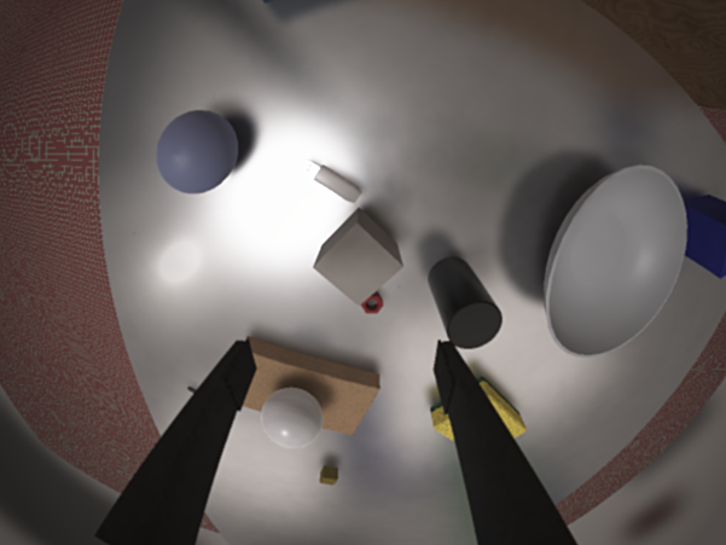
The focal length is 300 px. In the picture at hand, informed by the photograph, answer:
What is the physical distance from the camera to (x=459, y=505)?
0.465 meters

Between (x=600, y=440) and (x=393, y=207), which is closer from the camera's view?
(x=393, y=207)

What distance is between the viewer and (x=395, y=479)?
393 millimetres

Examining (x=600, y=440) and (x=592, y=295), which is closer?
(x=592, y=295)

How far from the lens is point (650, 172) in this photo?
149mm

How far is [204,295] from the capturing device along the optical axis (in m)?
0.250

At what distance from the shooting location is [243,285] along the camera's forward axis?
0.245 m

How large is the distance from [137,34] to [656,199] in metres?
0.467

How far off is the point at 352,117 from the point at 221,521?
95.4 centimetres

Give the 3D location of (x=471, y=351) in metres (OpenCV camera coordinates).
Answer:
(0.105, 0.076, 0.275)

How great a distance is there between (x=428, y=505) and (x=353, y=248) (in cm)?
55.1

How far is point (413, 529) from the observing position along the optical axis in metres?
0.535

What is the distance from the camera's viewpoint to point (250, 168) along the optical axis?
0.203 meters

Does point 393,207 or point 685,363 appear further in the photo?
point 685,363

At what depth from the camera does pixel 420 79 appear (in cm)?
17.5

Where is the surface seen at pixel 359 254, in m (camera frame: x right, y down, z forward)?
(-0.002, -0.011, 0.188)

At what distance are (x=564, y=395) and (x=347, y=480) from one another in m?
0.342
